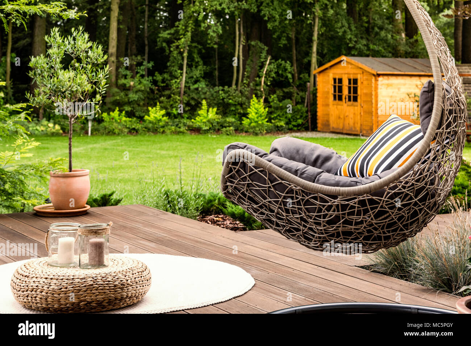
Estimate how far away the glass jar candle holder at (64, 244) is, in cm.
267.4
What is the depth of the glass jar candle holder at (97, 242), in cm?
265.0
